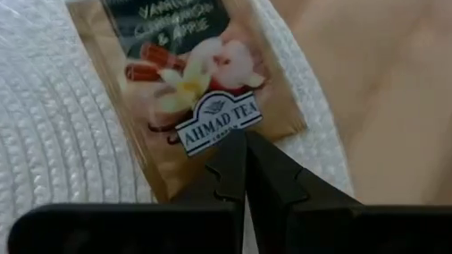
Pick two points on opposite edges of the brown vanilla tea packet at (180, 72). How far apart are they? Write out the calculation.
Actual size ≈ 6.5 cm
Edges: (113, 104), (263, 34)
Apparent size = √((263 - 113)² + (104 - 34)²) = 166 px
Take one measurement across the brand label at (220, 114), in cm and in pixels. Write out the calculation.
Actual size ≈ 3.2 cm
Edges: (179, 135), (254, 97)
Apparent size = √((254 - 179)² + (135 - 97)²) = 84 px
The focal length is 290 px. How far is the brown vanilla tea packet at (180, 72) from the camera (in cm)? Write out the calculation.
Depth = focal length · actual size / apparent size = 290 · 6.5 / 166 = 11.4 cm
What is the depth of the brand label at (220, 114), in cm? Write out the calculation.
Depth = focal length · actual size / apparent size = 290 · 3.2 / 84 = 11.0 cm
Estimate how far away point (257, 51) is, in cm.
11.8
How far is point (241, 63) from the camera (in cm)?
11.5
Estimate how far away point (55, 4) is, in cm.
11.7
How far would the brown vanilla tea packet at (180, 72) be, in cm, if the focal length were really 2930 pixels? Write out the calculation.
Depth = focal length · actual size / apparent size = 2930 · 6.5 / 166 = 114.7 cm
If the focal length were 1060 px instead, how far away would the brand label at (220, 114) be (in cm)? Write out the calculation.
Depth = focal length · actual size / apparent size = 1060 · 3.2 / 84 = 40.4 cm
